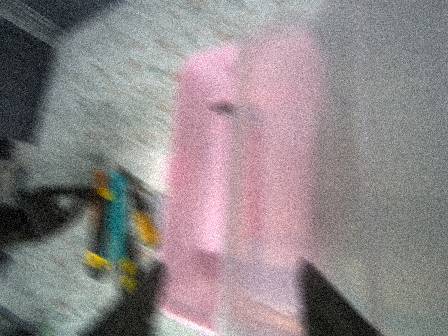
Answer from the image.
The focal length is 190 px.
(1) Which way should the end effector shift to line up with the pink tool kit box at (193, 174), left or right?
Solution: Left
